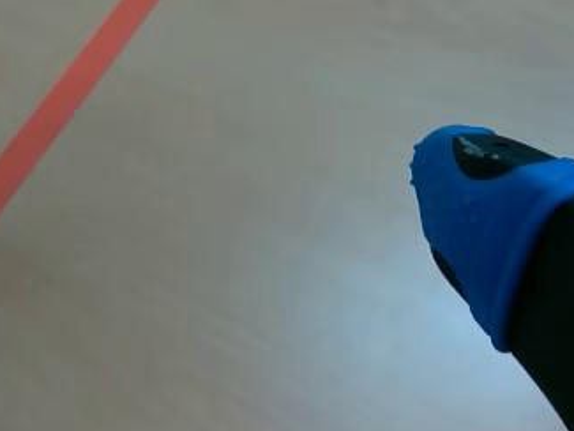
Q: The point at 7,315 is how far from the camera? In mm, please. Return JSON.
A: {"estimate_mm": 312}
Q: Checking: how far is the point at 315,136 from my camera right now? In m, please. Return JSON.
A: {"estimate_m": 0.36}
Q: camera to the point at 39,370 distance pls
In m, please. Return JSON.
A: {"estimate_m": 0.30}
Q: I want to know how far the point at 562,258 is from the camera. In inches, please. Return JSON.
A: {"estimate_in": 4}
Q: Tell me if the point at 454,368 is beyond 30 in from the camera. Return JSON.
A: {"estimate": false}
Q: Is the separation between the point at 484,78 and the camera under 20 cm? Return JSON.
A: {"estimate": false}
